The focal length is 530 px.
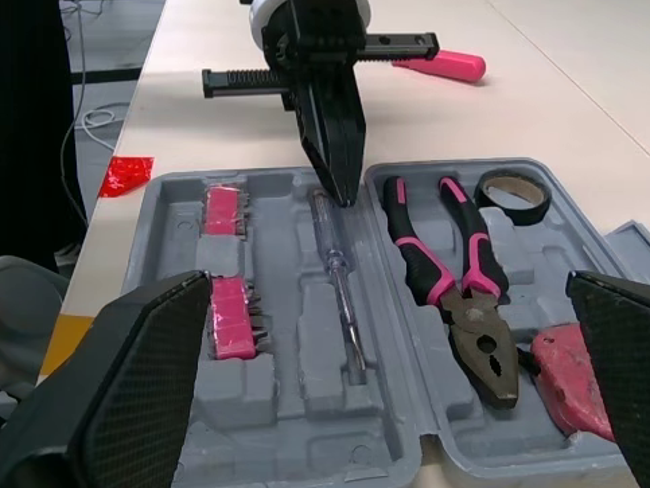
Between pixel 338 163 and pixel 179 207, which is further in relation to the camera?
pixel 179 207

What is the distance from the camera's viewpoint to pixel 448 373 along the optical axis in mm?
218

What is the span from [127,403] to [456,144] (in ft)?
1.144

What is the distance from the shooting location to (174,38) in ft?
1.766

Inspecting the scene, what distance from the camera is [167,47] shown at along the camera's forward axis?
1.704 ft

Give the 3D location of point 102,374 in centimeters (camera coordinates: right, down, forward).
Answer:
(-2.7, 1.6, 6.4)

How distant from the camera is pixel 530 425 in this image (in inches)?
8.02

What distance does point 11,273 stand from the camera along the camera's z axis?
1.134 feet

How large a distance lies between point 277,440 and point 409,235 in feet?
0.418

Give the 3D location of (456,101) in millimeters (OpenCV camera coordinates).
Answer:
(111, -120, 434)

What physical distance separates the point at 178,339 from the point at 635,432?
73mm

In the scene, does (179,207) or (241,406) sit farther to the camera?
(179,207)

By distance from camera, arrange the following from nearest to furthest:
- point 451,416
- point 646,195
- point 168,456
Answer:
point 168,456, point 451,416, point 646,195

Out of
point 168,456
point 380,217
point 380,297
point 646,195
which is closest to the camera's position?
point 168,456

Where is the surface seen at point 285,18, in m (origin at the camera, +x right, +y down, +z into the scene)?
(-0.019, -0.110, 0.253)

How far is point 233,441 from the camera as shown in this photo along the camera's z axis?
20.1cm

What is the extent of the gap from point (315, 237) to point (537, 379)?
5.30 inches

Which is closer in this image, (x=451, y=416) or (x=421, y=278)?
(x=451, y=416)

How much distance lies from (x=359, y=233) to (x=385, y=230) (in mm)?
14

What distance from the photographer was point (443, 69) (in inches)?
18.23

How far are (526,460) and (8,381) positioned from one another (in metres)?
0.324

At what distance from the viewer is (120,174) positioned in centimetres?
35.1

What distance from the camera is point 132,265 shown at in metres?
0.262
